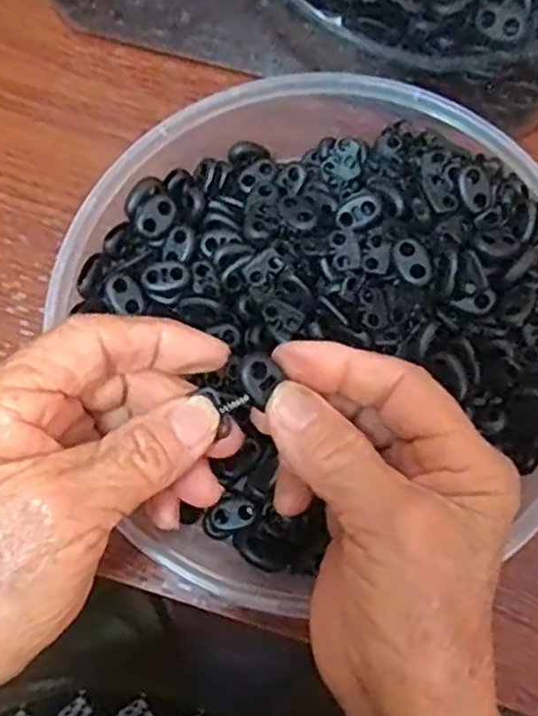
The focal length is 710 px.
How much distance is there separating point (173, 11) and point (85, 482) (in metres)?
0.23

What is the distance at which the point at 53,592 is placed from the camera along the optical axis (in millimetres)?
196

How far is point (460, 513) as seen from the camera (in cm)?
20.7

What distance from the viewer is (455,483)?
0.21 metres

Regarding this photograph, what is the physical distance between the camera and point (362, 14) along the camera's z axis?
0.954 ft

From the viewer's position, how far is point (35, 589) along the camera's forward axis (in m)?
0.20

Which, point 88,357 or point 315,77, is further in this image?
point 315,77

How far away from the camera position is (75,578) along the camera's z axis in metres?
0.20

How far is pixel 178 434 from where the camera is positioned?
224mm

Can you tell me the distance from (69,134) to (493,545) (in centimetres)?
28.0

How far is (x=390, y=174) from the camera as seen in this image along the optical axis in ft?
1.02

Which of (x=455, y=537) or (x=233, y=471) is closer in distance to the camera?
(x=455, y=537)

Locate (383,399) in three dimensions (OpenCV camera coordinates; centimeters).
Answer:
(3.8, 1.4, 23.2)

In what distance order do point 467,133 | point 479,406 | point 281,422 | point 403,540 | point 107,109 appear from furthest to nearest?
1. point 107,109
2. point 467,133
3. point 479,406
4. point 281,422
5. point 403,540

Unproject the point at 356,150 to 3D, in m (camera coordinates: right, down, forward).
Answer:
(0.041, -0.095, 0.329)

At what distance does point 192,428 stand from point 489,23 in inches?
7.82

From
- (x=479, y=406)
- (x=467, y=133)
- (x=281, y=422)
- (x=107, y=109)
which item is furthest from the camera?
(x=107, y=109)

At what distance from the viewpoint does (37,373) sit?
0.20 metres

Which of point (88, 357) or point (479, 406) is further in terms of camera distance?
point (479, 406)

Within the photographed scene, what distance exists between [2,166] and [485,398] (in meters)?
0.25

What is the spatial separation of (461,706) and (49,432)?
14.1cm

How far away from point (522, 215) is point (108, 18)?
0.22 m

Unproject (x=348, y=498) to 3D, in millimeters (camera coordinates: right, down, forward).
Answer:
(24, 42, 209)
